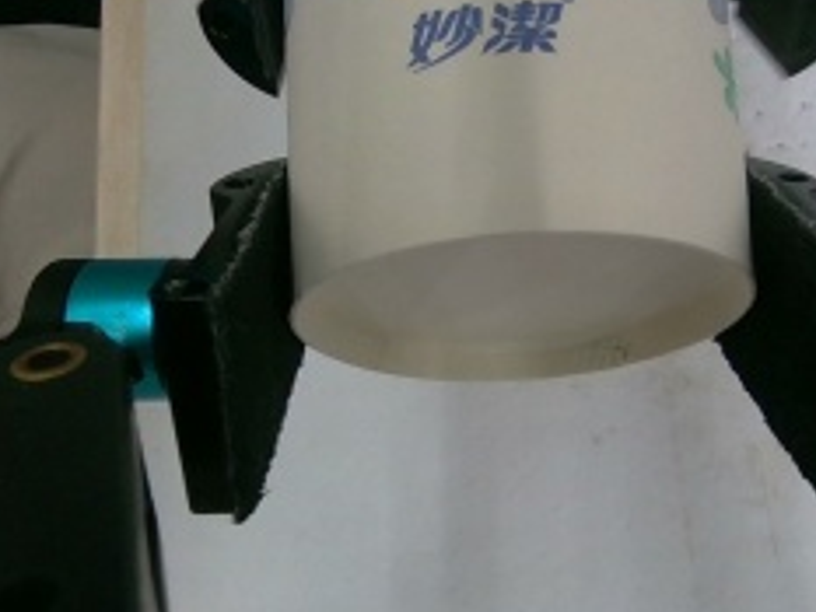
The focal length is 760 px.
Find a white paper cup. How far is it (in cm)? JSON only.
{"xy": [516, 183], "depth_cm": 7.0}
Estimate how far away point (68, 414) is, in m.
0.060
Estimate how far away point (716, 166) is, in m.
0.078
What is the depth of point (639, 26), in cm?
7.3
